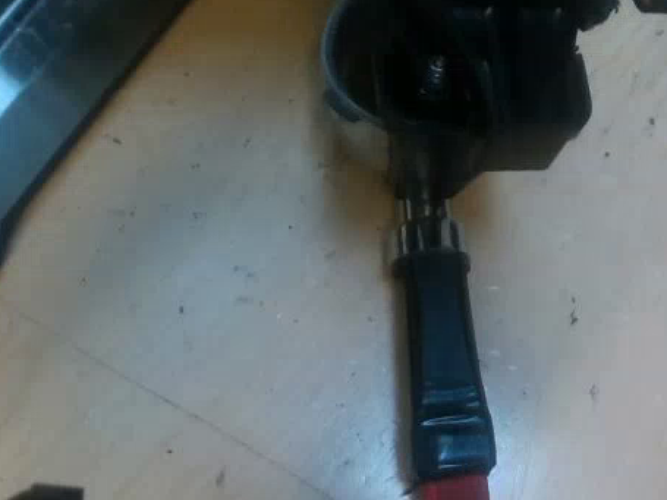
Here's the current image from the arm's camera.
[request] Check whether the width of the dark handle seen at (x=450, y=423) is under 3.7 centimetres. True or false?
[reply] true
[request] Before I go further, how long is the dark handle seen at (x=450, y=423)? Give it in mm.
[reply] 71 millimetres
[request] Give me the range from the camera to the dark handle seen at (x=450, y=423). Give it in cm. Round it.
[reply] 27 centimetres
